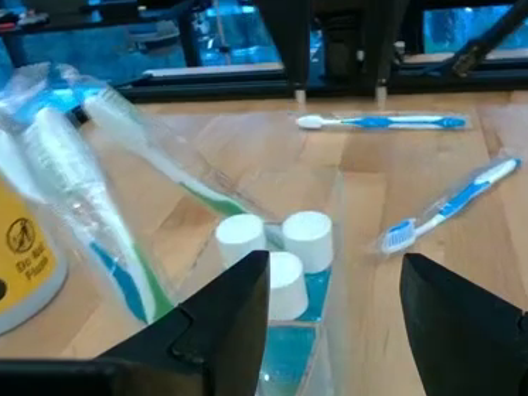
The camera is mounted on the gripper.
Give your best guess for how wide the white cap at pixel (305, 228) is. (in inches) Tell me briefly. Close to 0.8 inches.
